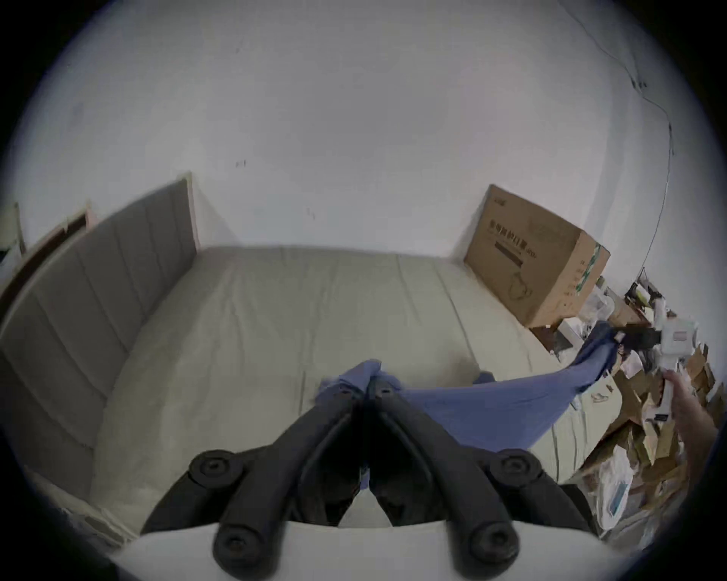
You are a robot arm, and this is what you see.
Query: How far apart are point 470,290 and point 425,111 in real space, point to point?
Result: 85.8cm
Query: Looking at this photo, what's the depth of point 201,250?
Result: 85.8cm
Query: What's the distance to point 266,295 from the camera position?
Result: 68.1cm
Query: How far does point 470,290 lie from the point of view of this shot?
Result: 93.9cm
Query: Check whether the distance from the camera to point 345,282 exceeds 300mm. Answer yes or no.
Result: Yes
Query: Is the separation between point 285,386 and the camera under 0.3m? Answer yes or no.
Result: No
